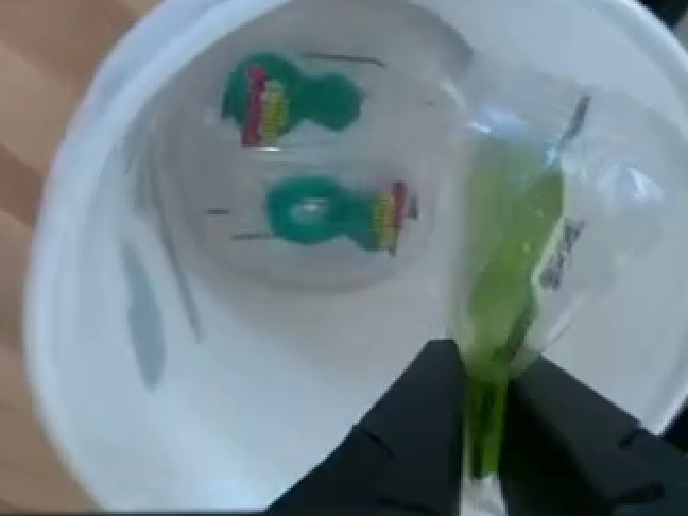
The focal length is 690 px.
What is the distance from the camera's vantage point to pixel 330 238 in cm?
25.1

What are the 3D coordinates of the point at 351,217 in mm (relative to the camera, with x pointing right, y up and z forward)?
(3, 14, 248)

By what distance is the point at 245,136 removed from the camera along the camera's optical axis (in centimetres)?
22.9

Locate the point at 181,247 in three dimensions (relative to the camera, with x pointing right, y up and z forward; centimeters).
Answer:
(-5.3, 0.4, 23.4)

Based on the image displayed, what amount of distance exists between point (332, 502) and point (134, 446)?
0.109 metres

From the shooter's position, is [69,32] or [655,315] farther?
[69,32]

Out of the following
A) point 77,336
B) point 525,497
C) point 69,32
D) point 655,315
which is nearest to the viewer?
point 525,497

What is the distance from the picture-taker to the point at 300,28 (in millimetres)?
214

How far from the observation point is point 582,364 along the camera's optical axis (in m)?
0.174

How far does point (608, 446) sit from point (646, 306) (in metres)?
0.106

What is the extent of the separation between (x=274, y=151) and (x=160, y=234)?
0.045m

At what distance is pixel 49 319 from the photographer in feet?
0.411

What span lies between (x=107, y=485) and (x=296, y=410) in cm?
7.6

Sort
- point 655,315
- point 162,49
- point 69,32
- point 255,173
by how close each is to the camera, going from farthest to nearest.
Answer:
point 255,173
point 69,32
point 655,315
point 162,49

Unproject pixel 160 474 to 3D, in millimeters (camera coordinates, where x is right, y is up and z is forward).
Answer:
(-41, -49, 162)

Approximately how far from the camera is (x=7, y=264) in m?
0.239

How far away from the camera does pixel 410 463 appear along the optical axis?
66 mm

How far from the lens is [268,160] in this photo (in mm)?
237

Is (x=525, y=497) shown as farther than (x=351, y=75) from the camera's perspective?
No

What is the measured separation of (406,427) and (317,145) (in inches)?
6.74

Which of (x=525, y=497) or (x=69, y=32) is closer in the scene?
(x=525, y=497)

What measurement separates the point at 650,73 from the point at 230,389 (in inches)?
5.48

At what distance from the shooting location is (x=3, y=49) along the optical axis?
21.0cm
